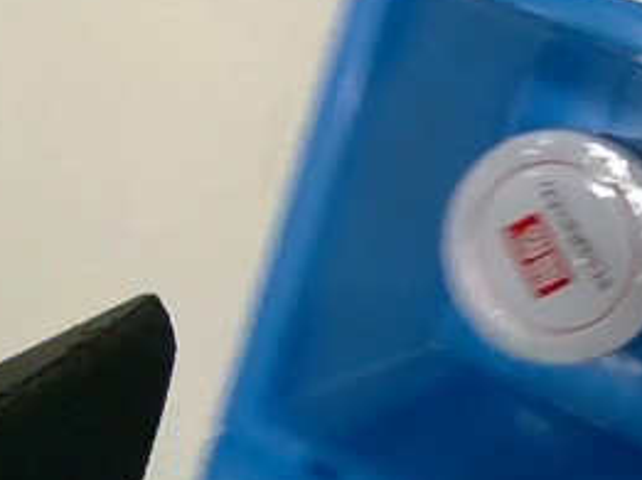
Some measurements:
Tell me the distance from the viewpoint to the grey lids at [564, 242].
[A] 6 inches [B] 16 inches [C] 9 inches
[C]
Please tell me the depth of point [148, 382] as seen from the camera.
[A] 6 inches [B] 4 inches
[A]
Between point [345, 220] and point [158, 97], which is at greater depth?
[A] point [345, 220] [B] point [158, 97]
[B]
